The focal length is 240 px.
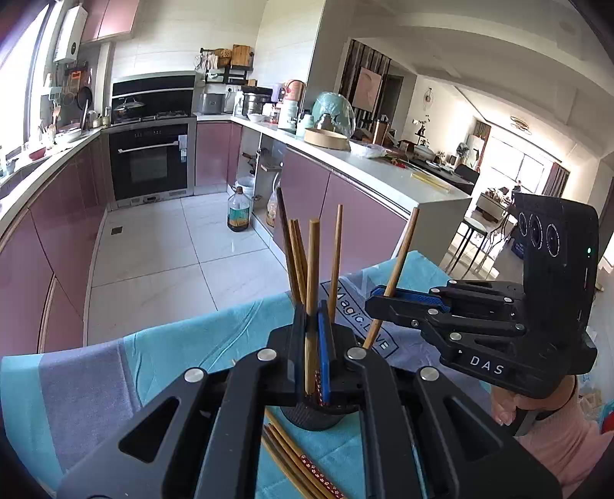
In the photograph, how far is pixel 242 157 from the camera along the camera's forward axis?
6.243 ft

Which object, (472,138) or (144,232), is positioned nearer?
(144,232)

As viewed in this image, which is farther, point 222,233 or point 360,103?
point 360,103

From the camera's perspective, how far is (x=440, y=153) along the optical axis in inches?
183.62

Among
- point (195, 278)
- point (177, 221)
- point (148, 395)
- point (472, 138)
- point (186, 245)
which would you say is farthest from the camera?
point (472, 138)

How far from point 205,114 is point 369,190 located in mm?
1891

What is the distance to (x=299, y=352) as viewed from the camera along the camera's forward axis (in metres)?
0.083

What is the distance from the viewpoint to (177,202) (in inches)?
78.36

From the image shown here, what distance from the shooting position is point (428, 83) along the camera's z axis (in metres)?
3.420

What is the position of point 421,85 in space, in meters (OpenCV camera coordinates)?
(2.166, -3.154, 3.415)

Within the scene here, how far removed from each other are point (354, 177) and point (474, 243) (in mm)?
2802

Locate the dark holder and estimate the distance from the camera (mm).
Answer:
(313, 417), 196 mm

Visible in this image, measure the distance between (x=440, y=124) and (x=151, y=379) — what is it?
5859 millimetres

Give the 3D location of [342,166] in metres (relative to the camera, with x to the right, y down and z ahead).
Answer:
(0.129, -0.328, 0.903)

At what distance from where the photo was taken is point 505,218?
3.180 metres

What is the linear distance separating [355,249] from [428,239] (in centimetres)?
32.3

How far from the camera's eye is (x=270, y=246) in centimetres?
169.4

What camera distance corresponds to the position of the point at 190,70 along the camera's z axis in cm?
173.8
